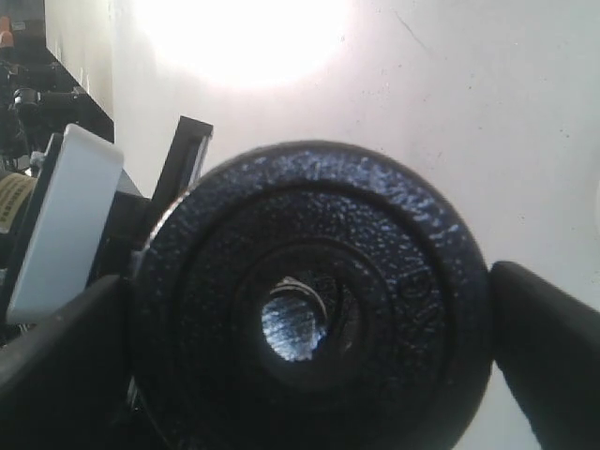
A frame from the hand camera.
<question>Let me know the depth of the surface at 172,255. (in centimetres) No need to be exact.</question>
<answer>approximately 9 cm</answer>
<question>In this picture, how far from the camera is the surface at 213,179? (in centimetres) No need to be exact.</question>
<answer>approximately 9 cm</answer>
<question>How far off is the surface at 248,28 from whoever took this picture? (in centimetres) No need to be exact.</question>
<answer>approximately 48 cm</answer>
<question>What depth does the camera see the surface at 508,189 at? (in centimetres) No need to be exact.</question>
<answer>approximately 25 cm</answer>
<question>Which lies at the greater depth: the surface at 321,20 or the surface at 452,171?</question>
<answer>the surface at 321,20</answer>
<question>How far into the scene is the surface at 294,105, counting from the camera? (in centimetres) No need to be exact.</question>
<answer>approximately 42 cm</answer>
